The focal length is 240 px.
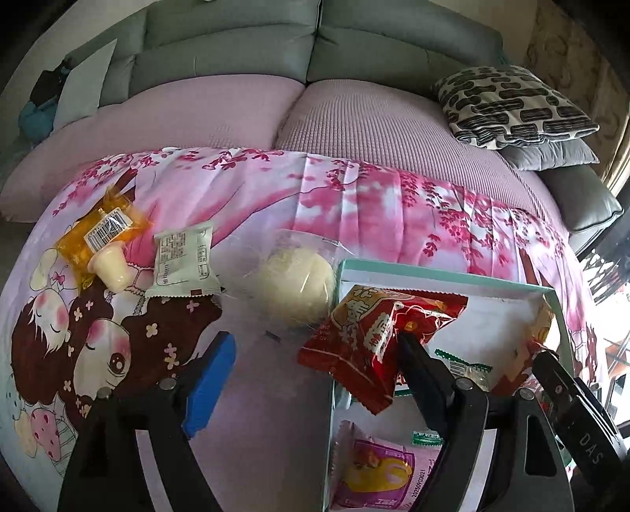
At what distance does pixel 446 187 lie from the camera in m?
0.306

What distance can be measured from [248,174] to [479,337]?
0.308 meters

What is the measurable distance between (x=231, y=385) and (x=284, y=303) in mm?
74

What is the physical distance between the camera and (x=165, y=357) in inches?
6.16

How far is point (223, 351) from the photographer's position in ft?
0.313

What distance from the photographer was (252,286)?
160mm

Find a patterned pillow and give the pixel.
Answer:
[512,106]

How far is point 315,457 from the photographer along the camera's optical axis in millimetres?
132

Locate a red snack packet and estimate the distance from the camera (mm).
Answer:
(377,342), 97 mm

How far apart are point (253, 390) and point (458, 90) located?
2.283ft

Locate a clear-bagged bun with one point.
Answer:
[295,284]

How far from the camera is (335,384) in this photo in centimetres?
13.4

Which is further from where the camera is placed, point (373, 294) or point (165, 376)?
point (165, 376)

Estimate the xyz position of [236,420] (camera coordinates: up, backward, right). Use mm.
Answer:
(-106, -141, -54)

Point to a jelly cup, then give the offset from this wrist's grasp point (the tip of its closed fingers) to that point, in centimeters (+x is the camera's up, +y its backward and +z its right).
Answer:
(113, 269), offset (3.6, -3.5, -18.4)

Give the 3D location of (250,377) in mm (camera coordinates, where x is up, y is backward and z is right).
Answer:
(-77, -159, -46)

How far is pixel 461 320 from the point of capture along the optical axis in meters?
0.193

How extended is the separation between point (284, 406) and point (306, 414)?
0.017m

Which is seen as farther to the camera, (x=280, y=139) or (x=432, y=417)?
(x=280, y=139)

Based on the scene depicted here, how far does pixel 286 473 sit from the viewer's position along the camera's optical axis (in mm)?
123

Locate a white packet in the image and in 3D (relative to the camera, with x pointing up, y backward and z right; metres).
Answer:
[182,259], at (0.009, -0.181, -0.109)

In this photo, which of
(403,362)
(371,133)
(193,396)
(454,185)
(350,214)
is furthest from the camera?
(371,133)
